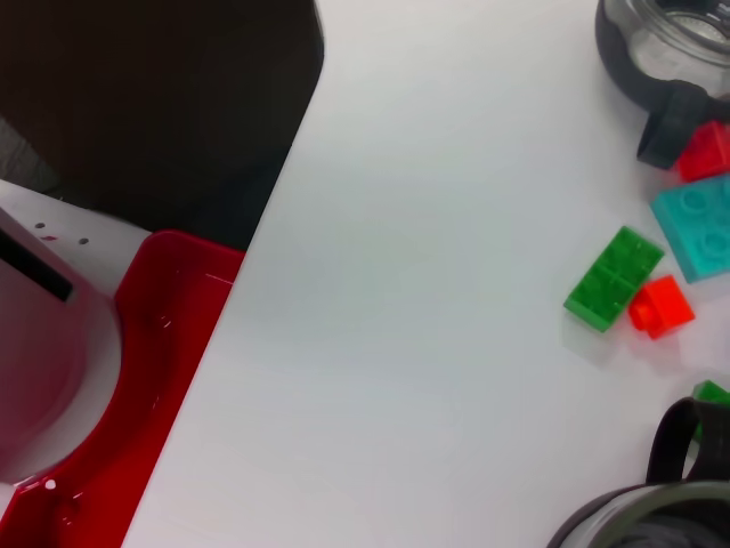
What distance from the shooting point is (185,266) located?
0.75 metres

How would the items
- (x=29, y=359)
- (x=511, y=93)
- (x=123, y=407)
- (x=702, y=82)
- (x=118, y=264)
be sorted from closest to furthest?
(x=702, y=82) → (x=511, y=93) → (x=29, y=359) → (x=123, y=407) → (x=118, y=264)

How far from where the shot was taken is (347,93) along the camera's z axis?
0.26m

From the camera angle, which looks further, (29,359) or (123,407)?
(123,407)

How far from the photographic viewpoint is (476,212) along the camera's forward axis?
0.25 m

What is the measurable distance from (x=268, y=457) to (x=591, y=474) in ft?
0.33

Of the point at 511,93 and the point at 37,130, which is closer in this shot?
the point at 511,93

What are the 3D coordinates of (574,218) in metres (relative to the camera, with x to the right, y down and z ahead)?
(0.071, -0.021, 0.244)

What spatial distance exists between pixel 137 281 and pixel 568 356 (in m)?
0.57

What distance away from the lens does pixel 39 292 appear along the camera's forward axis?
22.53 inches

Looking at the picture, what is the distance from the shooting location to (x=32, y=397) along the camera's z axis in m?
0.60

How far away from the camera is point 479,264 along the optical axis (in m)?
0.24

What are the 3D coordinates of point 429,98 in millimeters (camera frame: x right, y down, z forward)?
(22, -67, 261)

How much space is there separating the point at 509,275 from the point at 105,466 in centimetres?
59.1

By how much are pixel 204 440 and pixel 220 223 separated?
0.68 m

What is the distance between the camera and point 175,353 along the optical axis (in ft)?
2.46

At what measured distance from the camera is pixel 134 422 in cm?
70.5
